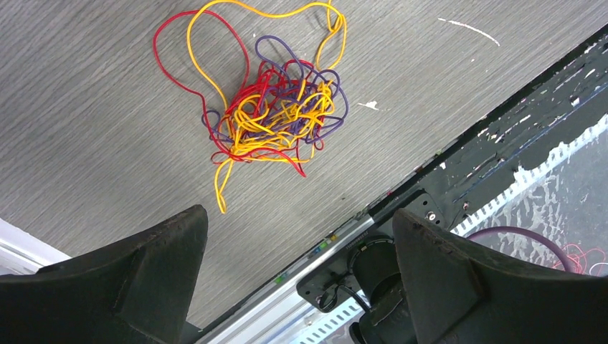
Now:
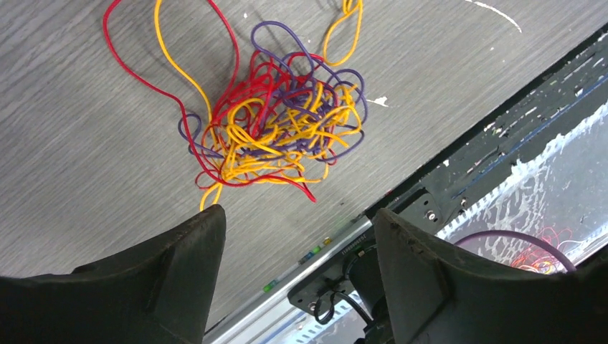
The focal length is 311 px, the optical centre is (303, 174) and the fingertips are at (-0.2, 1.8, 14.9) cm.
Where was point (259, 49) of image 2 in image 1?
[265, 59]
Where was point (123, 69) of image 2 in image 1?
[165, 75]
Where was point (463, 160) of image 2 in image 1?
[460, 164]
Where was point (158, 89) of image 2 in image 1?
[189, 89]
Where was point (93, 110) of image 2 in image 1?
[142, 105]
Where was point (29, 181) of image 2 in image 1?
[94, 158]
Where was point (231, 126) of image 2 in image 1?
[239, 114]
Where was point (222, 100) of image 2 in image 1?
[236, 99]
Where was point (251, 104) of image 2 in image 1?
[256, 99]
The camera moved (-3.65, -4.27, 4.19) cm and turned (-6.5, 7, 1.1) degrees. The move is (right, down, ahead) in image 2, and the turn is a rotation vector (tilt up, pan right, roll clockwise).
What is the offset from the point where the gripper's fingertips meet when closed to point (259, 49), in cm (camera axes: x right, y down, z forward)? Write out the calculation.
In image 1: (265, 59)
Lens distortion: small
Corrected for the turn = (265, 59) rotated by (6.5, -7, -1.1) degrees = (220, 15)
Shift in x = 220 - 259 = -39 px
Pixels from centre = 220 - 303 = -83 px
Depth = (focal length * move right - pixels from centre * move ahead) / shift = (311 * (-3.65) - (-83) * 4.19) / (-39) = (-1135.15 - (-347.77)) / (-39) = -787.38 / (-39) = 20.2 cm
Right of the camera = (x - centre x) * depth / focal length = (259 - 303) * 20.2 / 311 = -2.9 cm
Down from the camera = (y - centre y) * depth / focal length = (49 - 174) * 20.2 / 311 = -8.1 cm
From the fingertips = (right, down, depth) - fingertips = (-2.9, -8.1, 20.2) - (-0.2, 1.8, 14.9) = (-2.7, -9.9, 5.3) cm
Would the fingertips close on that exact spot? no
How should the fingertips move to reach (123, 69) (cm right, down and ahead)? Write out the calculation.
In image 1: (165, 75)
Lens distortion: small
Corrected for the turn = (165, 75) rotated by (6.5, -7, -1.1) degrees = (106, 30)
Shift in y = 30 - 69 = -39 px
Pixels from centre = 30 - 174 = -144 px
Depth = (focal length * move down - pixels from centre * move ahead) / shift = (311 * (-4.27) - (-144) * 4.19) / (-39) = (-1327.97 - (-603.36)) / (-39) = -724.61 / (-39) = 18.6 cm
Right of the camera = (x - centre x) * depth / focal length = (123 - 303) * 18.6 / 311 = -10.8 cm
Down from the camera = (y - centre y) * depth / focal length = (69 - 174) * 18.6 / 311 = -6.3 cm
From the fingertips = (right, down, depth) - fingertips = (-10.8, -6.3, 18.6) - (-0.2, 1.8, 14.9) = (-10.6, -8.1, 3.7) cm
Would the fingertips close on that exact spot? no
